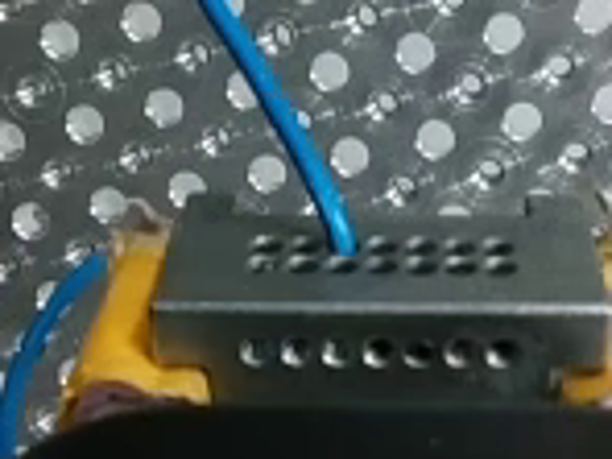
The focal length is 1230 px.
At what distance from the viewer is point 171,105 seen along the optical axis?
28.9 cm

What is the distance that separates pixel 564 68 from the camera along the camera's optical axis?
0.889ft

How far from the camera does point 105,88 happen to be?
29.1 centimetres

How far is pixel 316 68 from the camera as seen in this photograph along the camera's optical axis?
0.920 feet

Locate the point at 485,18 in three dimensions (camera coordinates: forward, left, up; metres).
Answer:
(0.271, -0.040, 0.047)

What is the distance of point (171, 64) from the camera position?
0.287 m

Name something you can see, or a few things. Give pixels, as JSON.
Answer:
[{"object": "blue cable", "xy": [212, 6]}, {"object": "grey connector", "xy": [374, 266]}]

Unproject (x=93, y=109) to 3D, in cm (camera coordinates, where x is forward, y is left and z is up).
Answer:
(29.3, 5.0, 2.8)

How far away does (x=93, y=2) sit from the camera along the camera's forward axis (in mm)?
286

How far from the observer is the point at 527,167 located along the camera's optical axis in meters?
0.278

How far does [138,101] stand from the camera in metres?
0.290
